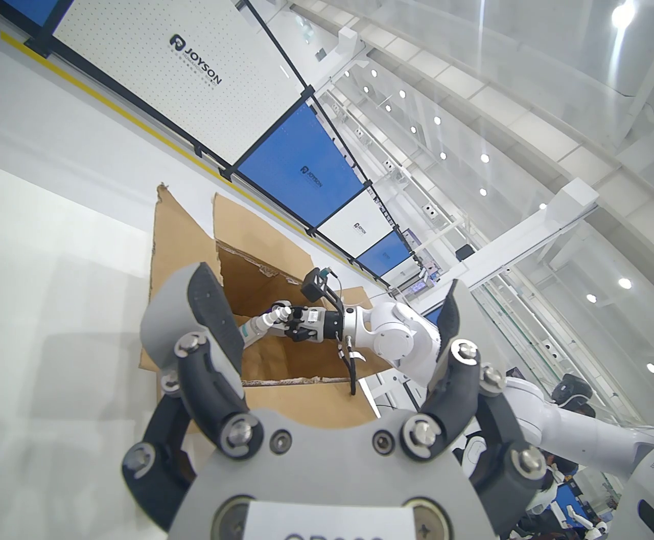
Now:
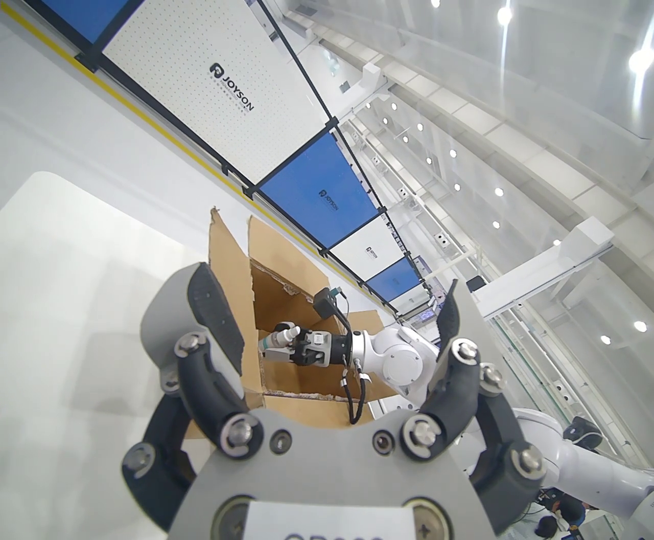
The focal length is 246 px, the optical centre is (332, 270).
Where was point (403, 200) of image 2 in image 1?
[389, 172]
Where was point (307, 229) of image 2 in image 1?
[292, 209]
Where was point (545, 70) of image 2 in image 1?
[527, 28]
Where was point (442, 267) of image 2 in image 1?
[431, 238]
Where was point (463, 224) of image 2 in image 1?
[450, 193]
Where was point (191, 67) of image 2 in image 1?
[150, 41]
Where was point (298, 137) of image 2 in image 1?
[273, 110]
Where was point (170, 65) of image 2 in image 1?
[126, 40]
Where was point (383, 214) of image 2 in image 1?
[369, 187]
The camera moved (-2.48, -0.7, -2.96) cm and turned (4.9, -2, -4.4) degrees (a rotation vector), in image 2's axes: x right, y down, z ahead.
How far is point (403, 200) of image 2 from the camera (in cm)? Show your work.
Same point in image 1: (389, 172)
Lens distortion: small
With the camera's turn undone = (389, 172) rotated by (-4.9, 2, 4.4) degrees = (403, 200)
Parallax in x = 403 - 403 = 0 px, too small to triangulate
Depth by eye ≈ 705.0 cm
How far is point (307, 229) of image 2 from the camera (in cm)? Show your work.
Same point in image 1: (292, 209)
Lens distortion: small
With the camera's turn undone = (292, 209) rotated by (-4.9, 2, 4.4) degrees = (305, 229)
Parallax in x = 305 - 307 = -2 px, too small to triangulate
Depth by eye ≈ 329.1 cm
